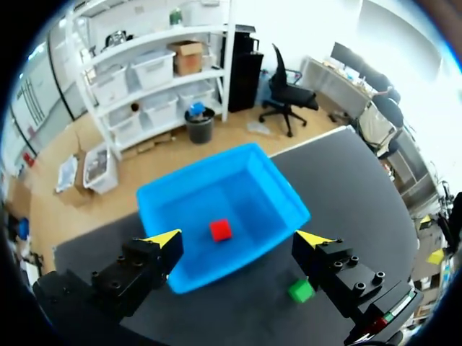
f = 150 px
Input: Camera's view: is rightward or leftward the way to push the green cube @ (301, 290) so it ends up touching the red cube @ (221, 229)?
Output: leftward
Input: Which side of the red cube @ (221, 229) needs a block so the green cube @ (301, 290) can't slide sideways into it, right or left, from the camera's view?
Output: right
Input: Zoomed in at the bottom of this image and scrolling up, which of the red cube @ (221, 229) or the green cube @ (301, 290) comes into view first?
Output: the green cube
